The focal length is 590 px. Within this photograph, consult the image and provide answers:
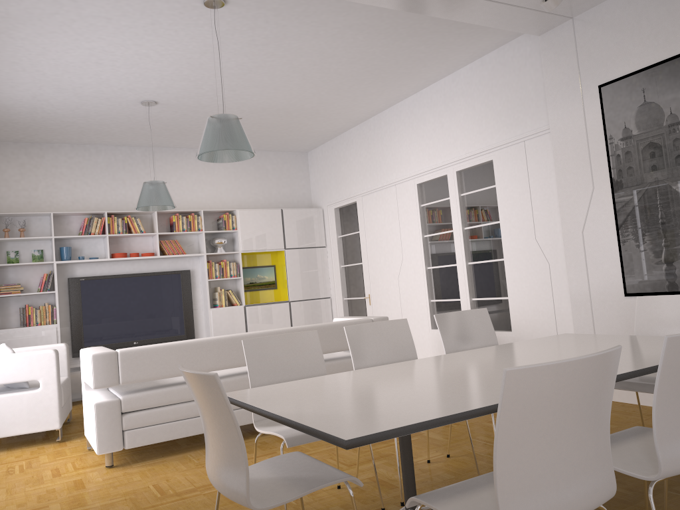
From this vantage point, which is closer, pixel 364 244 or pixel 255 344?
pixel 255 344

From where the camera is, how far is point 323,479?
85.2 inches

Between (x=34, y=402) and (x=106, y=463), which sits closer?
(x=106, y=463)

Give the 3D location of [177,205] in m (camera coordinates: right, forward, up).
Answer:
(-2.46, 8.93, 0.56)

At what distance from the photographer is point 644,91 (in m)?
4.60

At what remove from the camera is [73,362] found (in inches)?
312

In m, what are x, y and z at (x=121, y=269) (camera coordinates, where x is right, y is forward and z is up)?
(-3.10, 8.35, -0.39)

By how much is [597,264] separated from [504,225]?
1.30 meters

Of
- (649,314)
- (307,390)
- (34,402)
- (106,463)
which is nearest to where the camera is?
(307,390)

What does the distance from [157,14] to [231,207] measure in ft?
15.6

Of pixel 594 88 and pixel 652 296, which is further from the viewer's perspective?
pixel 594 88

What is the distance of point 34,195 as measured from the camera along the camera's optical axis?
7998 millimetres

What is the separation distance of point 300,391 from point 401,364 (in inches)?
30.1

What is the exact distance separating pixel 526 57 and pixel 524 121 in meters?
0.62

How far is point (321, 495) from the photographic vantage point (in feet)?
11.0

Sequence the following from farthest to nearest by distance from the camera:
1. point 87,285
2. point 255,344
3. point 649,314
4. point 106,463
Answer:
point 87,285 → point 106,463 → point 649,314 → point 255,344

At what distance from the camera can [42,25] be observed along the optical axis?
4787 mm

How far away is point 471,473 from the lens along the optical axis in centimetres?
349

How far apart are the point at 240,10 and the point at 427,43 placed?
199cm

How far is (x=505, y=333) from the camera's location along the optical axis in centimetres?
626

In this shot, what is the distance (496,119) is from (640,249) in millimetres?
2185

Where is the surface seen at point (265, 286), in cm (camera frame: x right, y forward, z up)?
(-118, 938, -70)

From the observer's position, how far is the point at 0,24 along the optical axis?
186 inches
